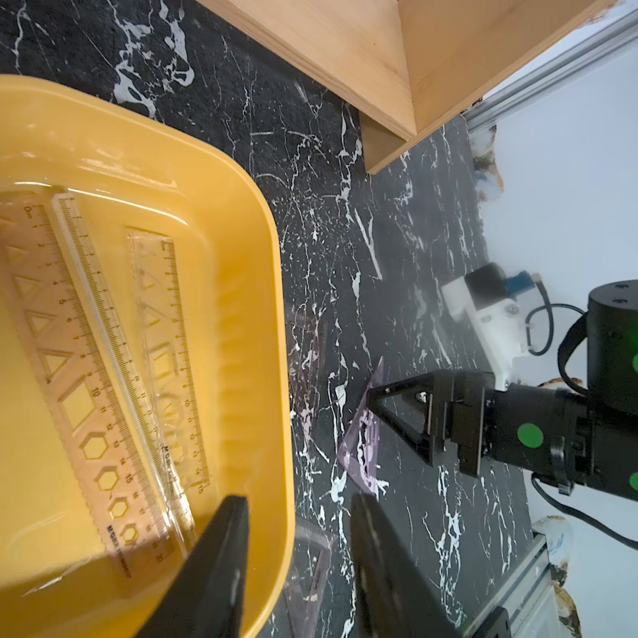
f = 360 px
Q1. Give an estimate of the overall length of the stencil ruler at pixel <33, 229>. Roughly is fine. Tell me briefly.
A1. Estimated 0.21 m.

Q2. From this vantage point, how far off is the stencil ruler at pixel <33, 229>? Roughly is fine. Tell me briefly.
A2. Somewhere near 0.19 m.

